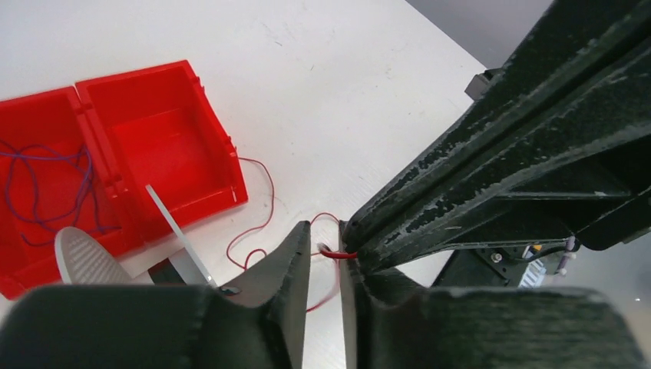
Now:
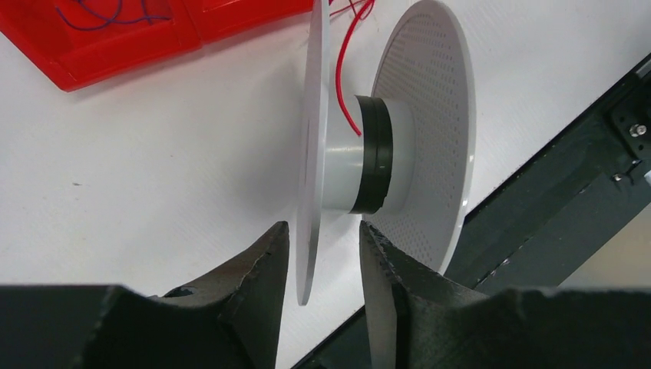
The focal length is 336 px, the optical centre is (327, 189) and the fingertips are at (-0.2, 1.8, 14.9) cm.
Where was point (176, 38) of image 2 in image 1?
[122, 242]
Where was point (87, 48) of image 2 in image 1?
[41, 262]
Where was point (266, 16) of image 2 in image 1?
[201, 216]
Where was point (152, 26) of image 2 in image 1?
[103, 236]
